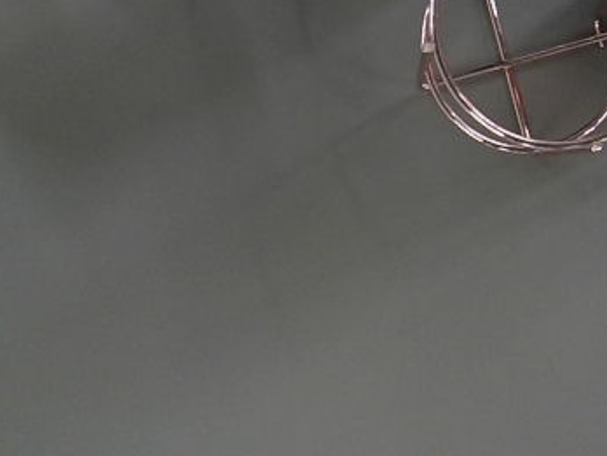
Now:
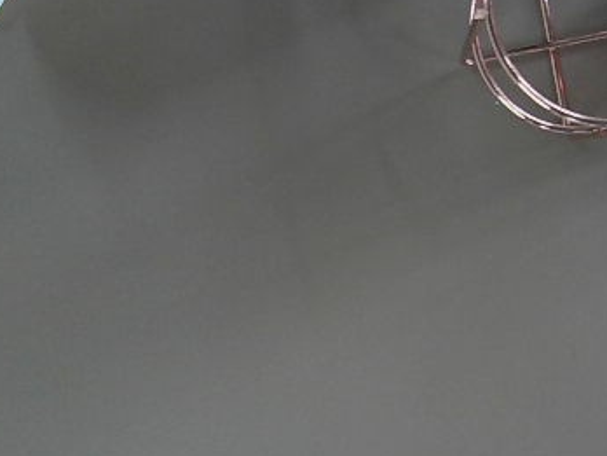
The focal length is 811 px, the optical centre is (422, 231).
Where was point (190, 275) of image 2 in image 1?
[164, 318]
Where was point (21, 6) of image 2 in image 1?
out of view
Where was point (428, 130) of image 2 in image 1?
[390, 156]
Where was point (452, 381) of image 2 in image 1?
[433, 404]
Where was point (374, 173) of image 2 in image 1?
[339, 204]
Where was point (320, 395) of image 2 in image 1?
[302, 428]
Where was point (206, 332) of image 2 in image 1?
[184, 375]
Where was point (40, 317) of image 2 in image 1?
[16, 372]
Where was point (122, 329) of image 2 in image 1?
[99, 378]
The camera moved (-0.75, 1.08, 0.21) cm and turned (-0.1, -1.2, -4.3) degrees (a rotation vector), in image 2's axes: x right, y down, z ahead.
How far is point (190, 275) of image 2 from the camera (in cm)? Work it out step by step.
In image 1: (164, 318)
Lens distortion: small
Without the rotation = (164, 318) rotated by (0.1, 1.2, 4.3) degrees = (177, 297)
Parallax in y = 297 − 275 = 22 px
Pixels from centre = 297 − 231 = 66 px
Depth = (focal length × move down − pixels from centre × move ahead) ÷ parallax = (811 × 1.08 − 66 × 0.21) ÷ 22 = (875.88 − 13.86) ÷ 22 = 862.02 ÷ 22 = 39.2 cm
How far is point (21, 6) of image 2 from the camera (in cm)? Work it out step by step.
In image 1: out of view, so can't triangulate
Estimated depth ≈ 37.9 cm
